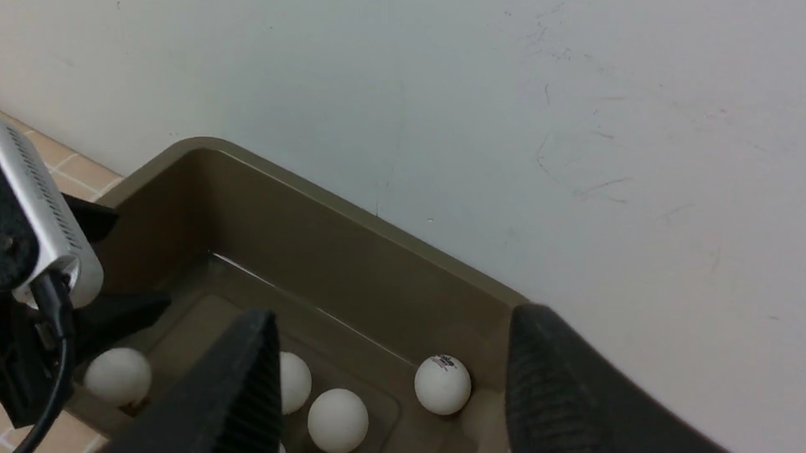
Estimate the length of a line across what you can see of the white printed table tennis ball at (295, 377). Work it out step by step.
True span ≈ 3.5 cm
Edges: (295, 355), (295, 410)
Span in the image = 410 - 355 = 55 px
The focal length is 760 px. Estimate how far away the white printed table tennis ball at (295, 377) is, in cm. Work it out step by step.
Distance from the camera = focal length × true span / span in the image = 760 × 3.5 / 55 = 48.4 cm
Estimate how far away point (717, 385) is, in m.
0.50
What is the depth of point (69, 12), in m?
0.59
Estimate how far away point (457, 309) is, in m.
0.54
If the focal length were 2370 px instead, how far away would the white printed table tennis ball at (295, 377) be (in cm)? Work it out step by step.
Distance from the camera = focal length × true span / span in the image = 2370 × 3.5 / 55 = 150.8 cm
